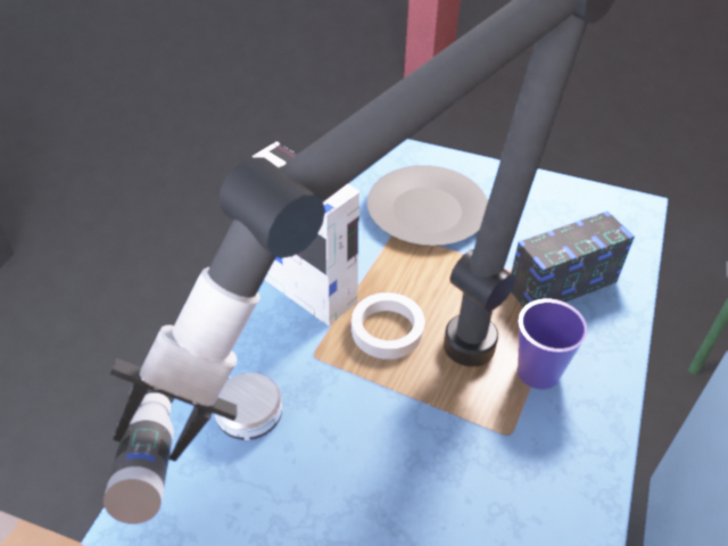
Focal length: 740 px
the spot at pixel (431, 173) distance to camera: 128.1 cm
farther of the box seen at (571, 259) and the bottle seen at (141, 464): the box
larger camera distance the spot at pixel (664, 463) or the spot at pixel (625, 498): the spot at pixel (664, 463)
